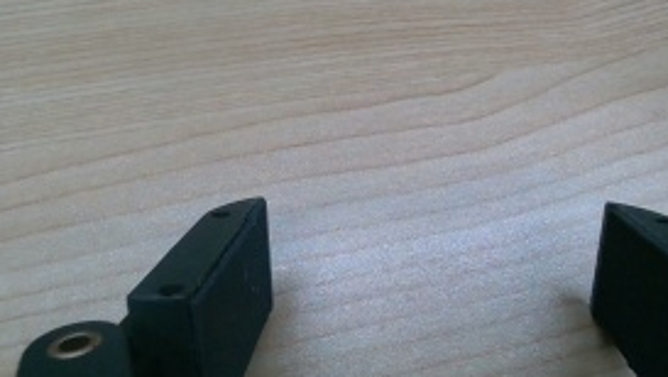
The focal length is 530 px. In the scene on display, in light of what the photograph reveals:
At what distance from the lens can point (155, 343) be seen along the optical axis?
67 millimetres

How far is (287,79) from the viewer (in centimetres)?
14.2

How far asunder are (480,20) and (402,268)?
78mm

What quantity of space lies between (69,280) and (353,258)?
0.198 feet

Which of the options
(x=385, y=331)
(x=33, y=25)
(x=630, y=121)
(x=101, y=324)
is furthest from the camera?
(x=33, y=25)

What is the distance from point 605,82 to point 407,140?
0.056 metres

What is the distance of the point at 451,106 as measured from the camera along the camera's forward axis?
13.3 cm

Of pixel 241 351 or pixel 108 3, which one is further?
pixel 108 3

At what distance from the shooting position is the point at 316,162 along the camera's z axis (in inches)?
5.03

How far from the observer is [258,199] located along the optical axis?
0.310ft

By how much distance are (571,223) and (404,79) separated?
0.183ft

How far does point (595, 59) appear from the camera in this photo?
0.138m

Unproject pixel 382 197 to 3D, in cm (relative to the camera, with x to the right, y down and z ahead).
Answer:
(1.1, 0.2, 12.2)

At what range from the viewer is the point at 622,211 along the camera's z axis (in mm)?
83

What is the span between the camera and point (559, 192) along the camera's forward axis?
11.8 cm

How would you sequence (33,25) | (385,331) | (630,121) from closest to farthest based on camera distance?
1. (385,331)
2. (630,121)
3. (33,25)

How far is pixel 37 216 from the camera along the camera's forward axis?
12.6 cm

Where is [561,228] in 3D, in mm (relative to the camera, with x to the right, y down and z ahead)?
(51, 9, 114)

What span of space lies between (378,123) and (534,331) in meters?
0.061

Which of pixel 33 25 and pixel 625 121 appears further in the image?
pixel 33 25

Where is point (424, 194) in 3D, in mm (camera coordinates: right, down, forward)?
(21, 1, 121)

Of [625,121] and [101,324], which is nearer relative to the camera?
[101,324]
